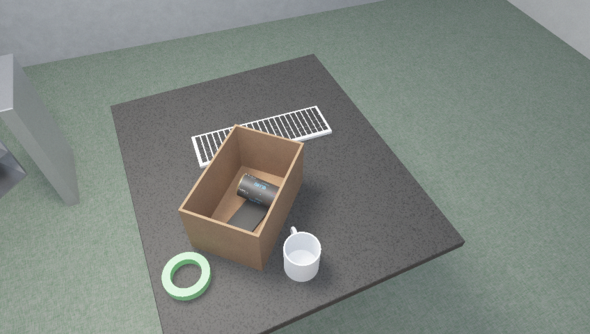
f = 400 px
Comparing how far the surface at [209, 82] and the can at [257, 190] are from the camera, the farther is the surface at [209, 82].
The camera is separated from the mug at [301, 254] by 102.8 centimeters.
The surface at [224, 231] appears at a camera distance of 90.9 centimeters.
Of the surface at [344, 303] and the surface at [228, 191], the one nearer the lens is the surface at [228, 191].
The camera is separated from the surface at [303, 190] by 116.4 centimeters.
